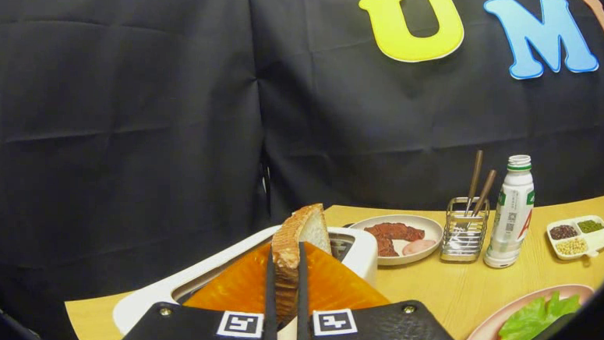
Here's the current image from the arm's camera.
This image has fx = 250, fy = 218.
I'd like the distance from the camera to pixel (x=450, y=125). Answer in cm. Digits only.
55.9
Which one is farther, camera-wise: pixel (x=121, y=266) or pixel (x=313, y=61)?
pixel (x=313, y=61)
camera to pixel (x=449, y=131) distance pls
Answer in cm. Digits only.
56.4
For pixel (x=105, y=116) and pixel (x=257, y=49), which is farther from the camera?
pixel (x=257, y=49)
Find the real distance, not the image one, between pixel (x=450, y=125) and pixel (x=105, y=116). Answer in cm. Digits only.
87.6
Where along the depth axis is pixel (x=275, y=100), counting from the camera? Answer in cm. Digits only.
83.6
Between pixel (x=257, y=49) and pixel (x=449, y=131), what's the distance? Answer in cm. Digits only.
73.1
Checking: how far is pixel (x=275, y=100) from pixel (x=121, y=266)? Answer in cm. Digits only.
78.7
